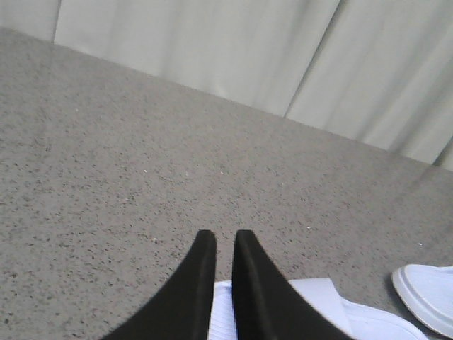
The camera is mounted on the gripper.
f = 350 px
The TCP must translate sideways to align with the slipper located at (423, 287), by 21.4 centimetres to the right.
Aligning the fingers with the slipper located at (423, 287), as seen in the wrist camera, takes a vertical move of 19.2 centimetres down.
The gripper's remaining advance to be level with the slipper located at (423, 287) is 20.3 centimetres.
